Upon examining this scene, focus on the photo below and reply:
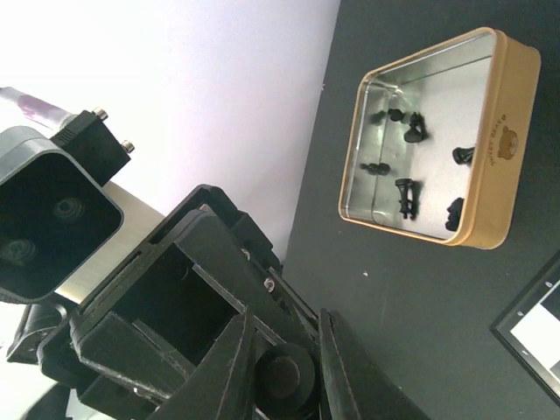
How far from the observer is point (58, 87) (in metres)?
0.561

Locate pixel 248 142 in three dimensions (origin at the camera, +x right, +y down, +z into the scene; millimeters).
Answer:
(-58, -140, 697)

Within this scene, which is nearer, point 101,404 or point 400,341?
point 101,404

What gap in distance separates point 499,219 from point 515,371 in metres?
0.123

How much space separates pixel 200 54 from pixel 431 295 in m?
0.554

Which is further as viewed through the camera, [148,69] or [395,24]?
[148,69]

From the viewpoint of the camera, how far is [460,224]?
271 millimetres

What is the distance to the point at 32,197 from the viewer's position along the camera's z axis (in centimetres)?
10.1

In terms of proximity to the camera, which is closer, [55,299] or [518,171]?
[55,299]

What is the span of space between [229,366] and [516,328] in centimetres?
28.2

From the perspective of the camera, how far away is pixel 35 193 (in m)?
0.101

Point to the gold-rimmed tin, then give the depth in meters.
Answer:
(490, 149), 0.272 meters

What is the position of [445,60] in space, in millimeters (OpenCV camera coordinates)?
(172, -153, 345)

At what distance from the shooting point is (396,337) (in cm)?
39.2

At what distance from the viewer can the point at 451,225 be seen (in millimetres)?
329

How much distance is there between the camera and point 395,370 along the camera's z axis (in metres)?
0.386

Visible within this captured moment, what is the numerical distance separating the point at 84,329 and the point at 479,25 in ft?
1.375

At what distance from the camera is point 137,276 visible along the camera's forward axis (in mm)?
132
